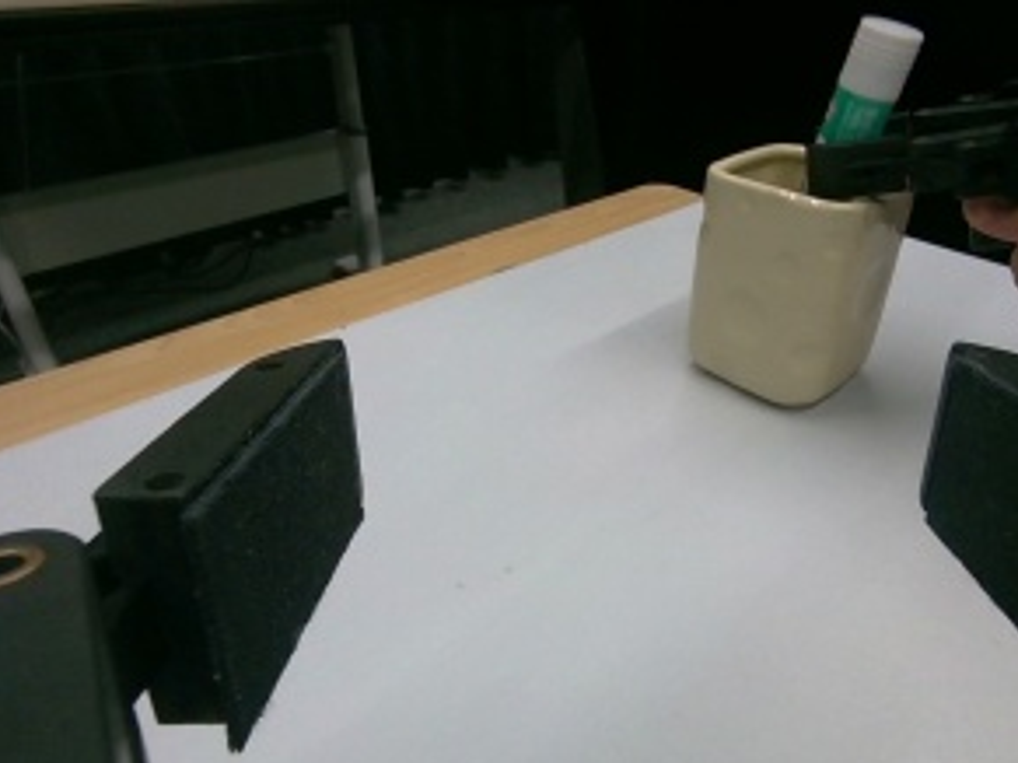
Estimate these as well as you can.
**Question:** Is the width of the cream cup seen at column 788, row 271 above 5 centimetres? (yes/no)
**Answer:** Yes

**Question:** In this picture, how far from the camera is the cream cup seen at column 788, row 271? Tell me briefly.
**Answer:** Looks like 34.1 centimetres.

